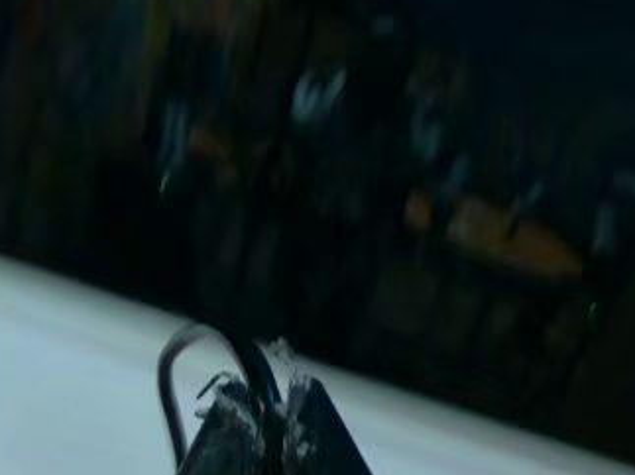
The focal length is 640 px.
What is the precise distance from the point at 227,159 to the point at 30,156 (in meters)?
0.187

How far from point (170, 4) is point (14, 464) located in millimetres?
468

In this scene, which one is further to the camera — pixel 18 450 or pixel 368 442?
pixel 18 450

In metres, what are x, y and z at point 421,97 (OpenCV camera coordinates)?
(0.083, -0.114, 0.521)

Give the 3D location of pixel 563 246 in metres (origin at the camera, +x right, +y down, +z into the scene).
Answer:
(0.202, 0.007, 0.549)

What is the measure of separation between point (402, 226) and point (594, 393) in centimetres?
22.7

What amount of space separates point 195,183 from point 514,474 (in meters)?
0.372

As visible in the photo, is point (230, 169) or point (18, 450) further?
point (18, 450)

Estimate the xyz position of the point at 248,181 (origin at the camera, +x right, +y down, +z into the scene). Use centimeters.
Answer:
(-6.1, -4.9, 55.3)

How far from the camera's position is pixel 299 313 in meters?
0.587

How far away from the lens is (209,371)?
1.890ft

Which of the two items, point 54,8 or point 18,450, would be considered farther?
point 18,450

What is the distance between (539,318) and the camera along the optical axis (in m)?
0.570

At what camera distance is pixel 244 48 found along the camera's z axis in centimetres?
51.9

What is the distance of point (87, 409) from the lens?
0.588 metres

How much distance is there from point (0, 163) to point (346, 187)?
32.3 cm

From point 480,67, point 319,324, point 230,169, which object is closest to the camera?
point 480,67

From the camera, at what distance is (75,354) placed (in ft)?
1.877

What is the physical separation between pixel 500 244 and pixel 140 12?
14.18 inches

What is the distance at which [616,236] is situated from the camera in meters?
0.543

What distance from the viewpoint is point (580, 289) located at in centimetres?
55.9

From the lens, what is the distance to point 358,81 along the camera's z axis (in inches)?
20.50

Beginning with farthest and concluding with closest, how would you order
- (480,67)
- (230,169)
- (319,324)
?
(319,324)
(230,169)
(480,67)
